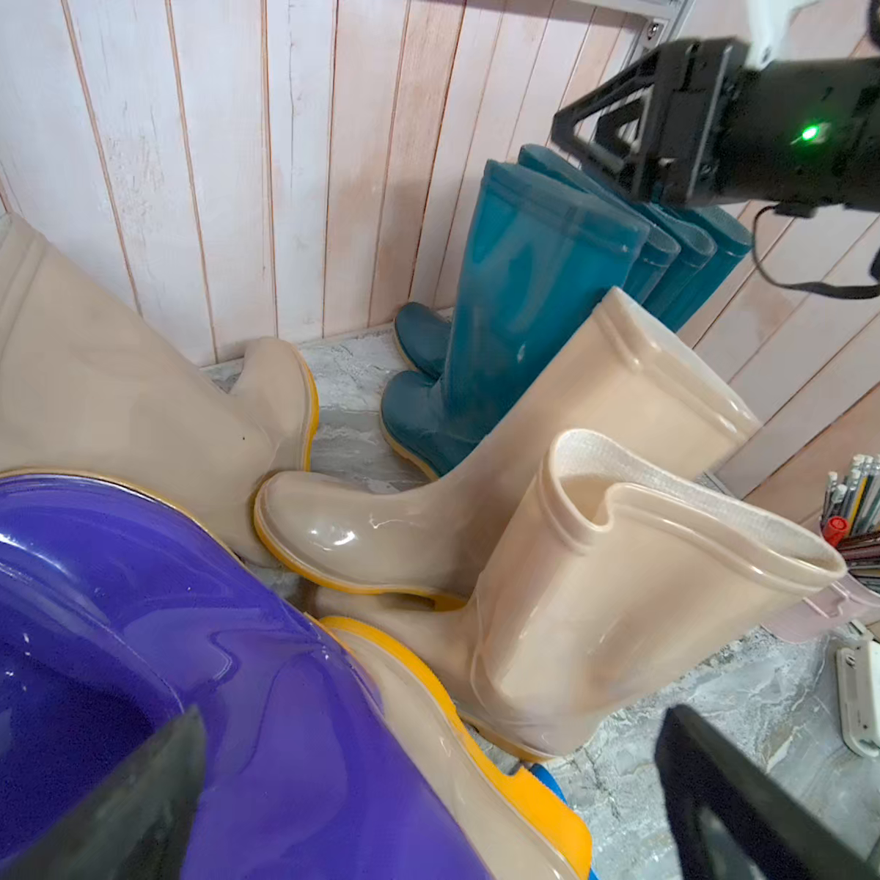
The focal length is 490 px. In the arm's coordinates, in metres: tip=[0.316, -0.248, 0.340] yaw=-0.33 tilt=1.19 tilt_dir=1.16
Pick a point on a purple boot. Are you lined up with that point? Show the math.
Purple boot: pixel (59, 580)
Spot straight below the gripper: (362, 814)
Offset right in the picture ≈ -0.138 m
Offset up in the picture ≈ 0.074 m
Picture right, in the arm's axes = (cos(yaw), sin(yaw)) = (cos(-0.33), sin(-0.33)) = (0.946, -0.324)
Picture up, in the arm's axes = (-sin(yaw), cos(yaw)) = (0.324, 0.946)
Move = offset right × picture right + offset up × picture up = -0.138 × (0.946, -0.324) + 0.074 × (0.324, 0.946) = (-0.107, 0.115) m
Target = tip + move = (0.316, -0.248) + (-0.107, 0.115) = (0.209, -0.133) m
Distance to move = √((-0.107)² + 0.115²) = 0.157 m
Lined up (within 0.02 m)? 0.157 ≥ 0.02, so no
